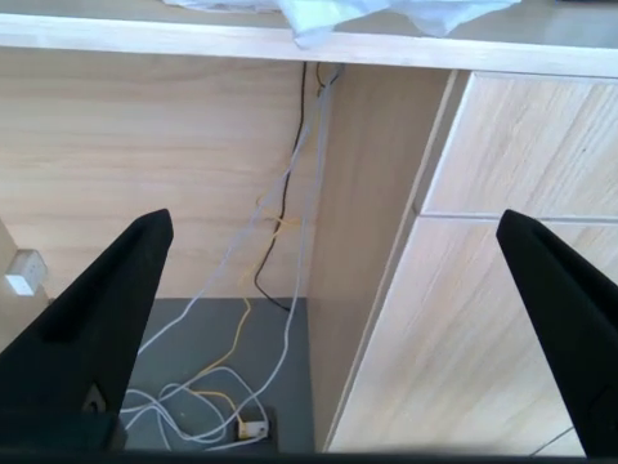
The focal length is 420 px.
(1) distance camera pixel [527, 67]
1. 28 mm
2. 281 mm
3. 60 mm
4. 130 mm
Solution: 2
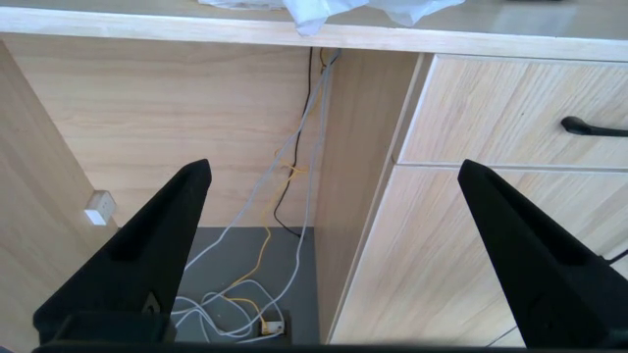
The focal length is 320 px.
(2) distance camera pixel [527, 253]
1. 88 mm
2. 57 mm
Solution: 1
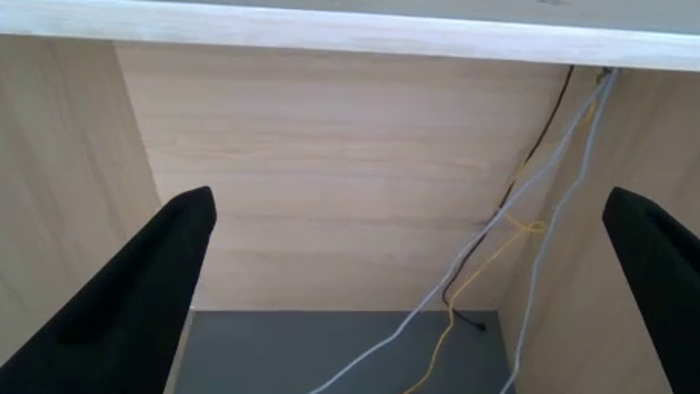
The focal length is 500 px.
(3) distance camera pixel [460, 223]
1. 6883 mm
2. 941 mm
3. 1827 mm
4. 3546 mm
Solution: 2
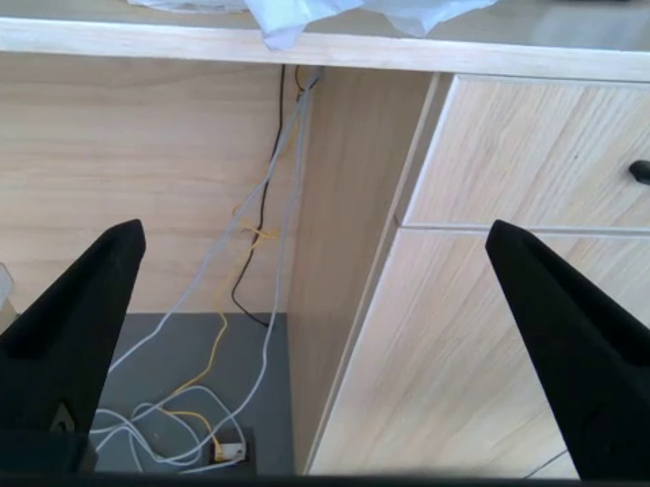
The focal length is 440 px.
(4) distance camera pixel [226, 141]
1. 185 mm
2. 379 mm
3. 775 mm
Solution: 3
